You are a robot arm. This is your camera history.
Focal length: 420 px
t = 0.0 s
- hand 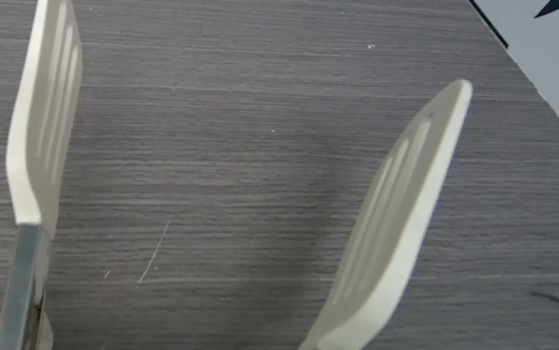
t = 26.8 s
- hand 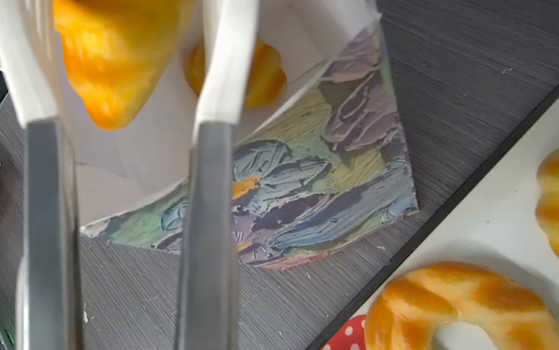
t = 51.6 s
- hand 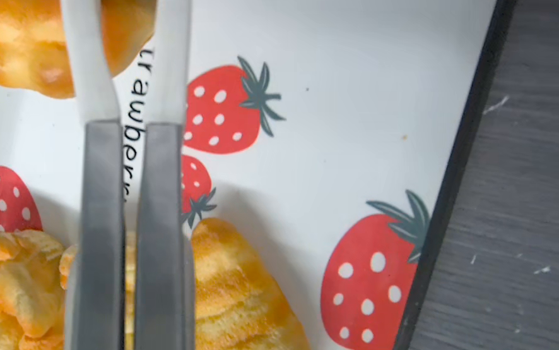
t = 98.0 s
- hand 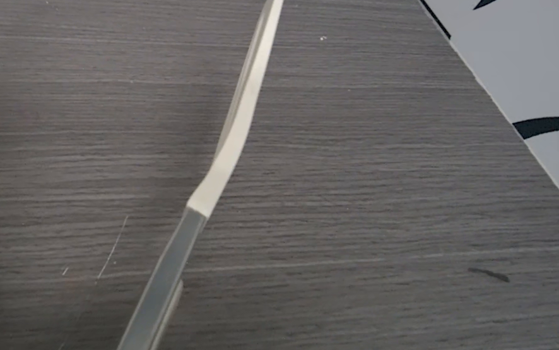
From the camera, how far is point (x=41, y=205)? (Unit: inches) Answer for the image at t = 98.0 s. 6.0 inches
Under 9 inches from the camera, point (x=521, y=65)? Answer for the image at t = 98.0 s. no
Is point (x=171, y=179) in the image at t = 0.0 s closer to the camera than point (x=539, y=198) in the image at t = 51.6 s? yes
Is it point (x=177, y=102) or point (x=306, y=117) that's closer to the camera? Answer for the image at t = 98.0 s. point (x=177, y=102)
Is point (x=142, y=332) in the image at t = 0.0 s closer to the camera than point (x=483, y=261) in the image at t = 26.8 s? yes
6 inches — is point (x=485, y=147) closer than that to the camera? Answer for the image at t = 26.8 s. no
